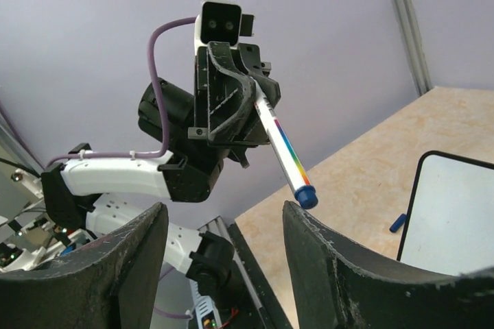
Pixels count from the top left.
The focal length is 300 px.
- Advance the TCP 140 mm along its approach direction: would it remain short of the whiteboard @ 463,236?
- No
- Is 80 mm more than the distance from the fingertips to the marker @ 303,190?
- Yes
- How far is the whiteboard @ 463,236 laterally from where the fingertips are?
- Right: 10.2 in
